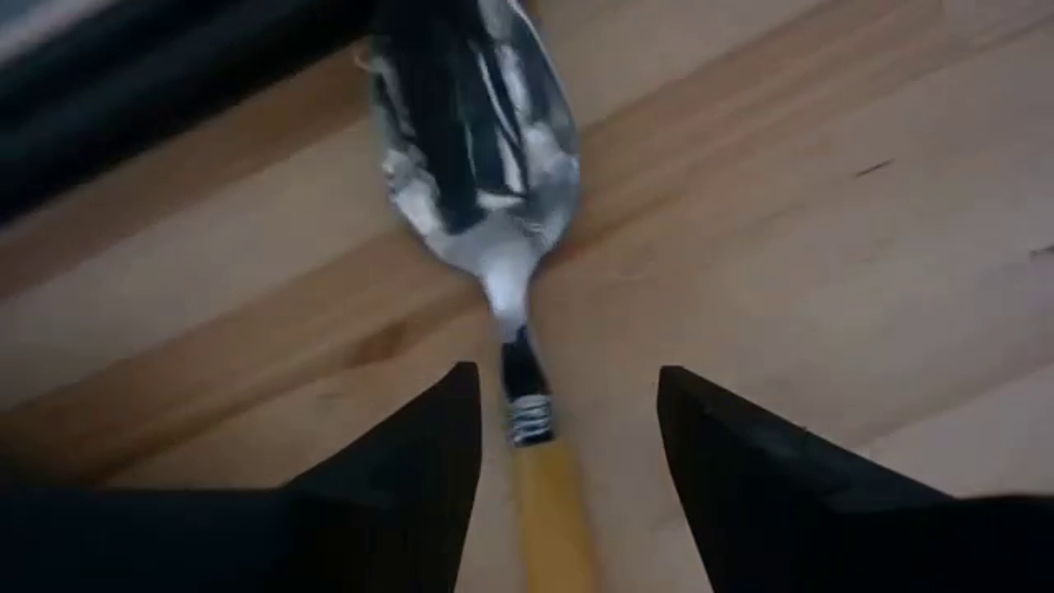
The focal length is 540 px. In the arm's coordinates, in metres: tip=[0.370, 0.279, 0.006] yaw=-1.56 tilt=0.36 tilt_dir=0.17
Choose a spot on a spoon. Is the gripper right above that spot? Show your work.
Spoon: at (493, 196)
Where the gripper would land: (580, 394)
Gap right in the image: about -0.017 m
Gap up in the image: about 0.039 m
Image right, in the arm's axes = (cos(yaw), sin(yaw)) = (cos(-1.56), sin(-1.56)) = (0.011, -1.000)
Image up, in the arm's axes = (-sin(yaw), cos(yaw)) = (1.000, 0.011)
Move = gap right * image right + gap up * image up = -0.017 * (0.011, -1.000) + 0.039 * (1.000, 0.011) = (0.039, 0.017) m
Target = tip + move = (0.370, 0.279) + (0.039, 0.017) = (0.409, 0.296) m
Distance to move = sqrt(0.039^2 + 0.017^2) = 0.043 m
Lined up (within 0.02 m)? 0.043 >= 0.02, so no
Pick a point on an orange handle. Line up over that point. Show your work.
Orange handle: at (552, 511)
Where the gripper would land: (580, 394)
Gap right in the image: about -0.006 m
Gap up in the image: about -0.023 m
Image right, in the arm's axes = (cos(yaw), sin(yaw)) = (cos(-1.56), sin(-1.56)) = (0.011, -1.000)
Image up, in the arm's axes = (-sin(yaw), cos(yaw)) = (1.000, 0.011)
Move = gap right * image right + gap up * image up = -0.006 * (0.011, -1.000) + (-0.023) * (1.000, 0.011) = (-0.023, 0.006) m
Target = tip + move = (0.370, 0.279) + (-0.023, 0.006) = (0.347, 0.285) m
Distance to move = sqrt((-0.023)^2 + 0.006^2) = 0.024 m
Lined up before the move (within 0.02 m)? 0.024 >= 0.02, so no
